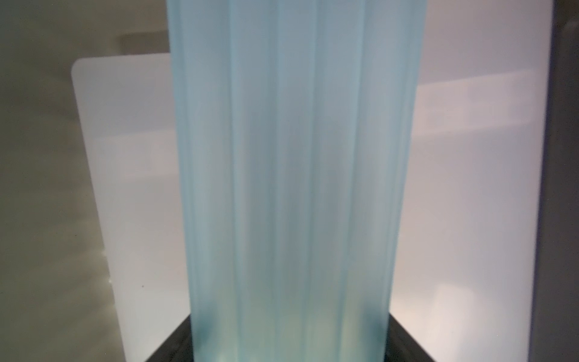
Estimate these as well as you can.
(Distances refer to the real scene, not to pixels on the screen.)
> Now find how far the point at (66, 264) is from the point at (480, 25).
22.7 centimeters.
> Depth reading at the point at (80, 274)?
11.2 centimeters.
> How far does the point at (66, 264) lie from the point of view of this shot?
10.6 centimeters.
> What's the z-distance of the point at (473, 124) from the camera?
9.4 centimeters.
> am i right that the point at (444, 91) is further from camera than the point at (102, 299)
No.
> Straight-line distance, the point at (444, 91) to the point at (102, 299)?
21.2 centimeters.
